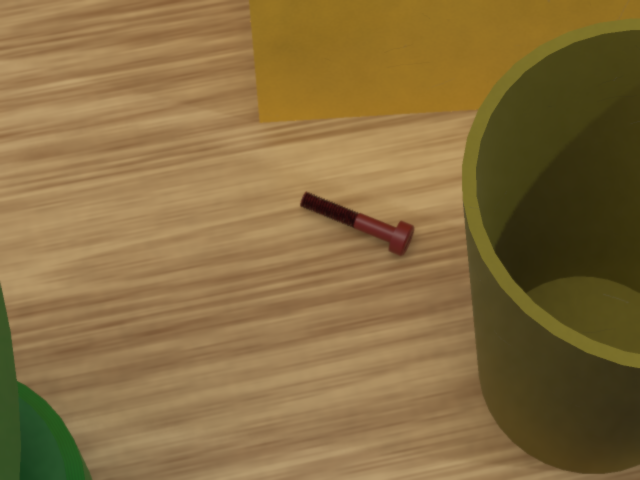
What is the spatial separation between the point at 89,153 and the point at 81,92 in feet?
0.070

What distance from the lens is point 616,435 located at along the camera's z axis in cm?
35.7

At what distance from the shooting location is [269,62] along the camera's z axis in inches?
16.60

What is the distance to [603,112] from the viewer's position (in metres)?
0.361

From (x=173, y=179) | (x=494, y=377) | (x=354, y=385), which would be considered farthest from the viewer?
(x=173, y=179)

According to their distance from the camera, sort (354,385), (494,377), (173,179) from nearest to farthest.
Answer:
(494,377) < (354,385) < (173,179)

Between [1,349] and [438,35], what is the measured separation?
16.3cm

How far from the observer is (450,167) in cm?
44.3

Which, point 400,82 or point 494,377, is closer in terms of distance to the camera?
point 494,377

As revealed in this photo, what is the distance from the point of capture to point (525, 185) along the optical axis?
1.221 ft

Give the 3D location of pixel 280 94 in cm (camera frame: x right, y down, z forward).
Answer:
(-1.1, -4.2, 43.7)

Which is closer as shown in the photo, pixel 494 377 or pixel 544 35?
pixel 494 377

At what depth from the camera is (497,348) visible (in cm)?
34.9

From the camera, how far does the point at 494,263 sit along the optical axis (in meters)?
0.311

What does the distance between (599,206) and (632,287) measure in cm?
3.7

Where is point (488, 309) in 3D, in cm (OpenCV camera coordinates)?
(3.7, 1.5, 33.5)

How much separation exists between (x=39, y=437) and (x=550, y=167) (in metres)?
0.141

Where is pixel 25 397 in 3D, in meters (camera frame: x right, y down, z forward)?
(-0.073, 0.039, 0.377)

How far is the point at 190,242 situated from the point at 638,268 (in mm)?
125

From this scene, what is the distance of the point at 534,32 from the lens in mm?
417

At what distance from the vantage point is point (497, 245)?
37.9 centimetres

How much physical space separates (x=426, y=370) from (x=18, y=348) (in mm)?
112
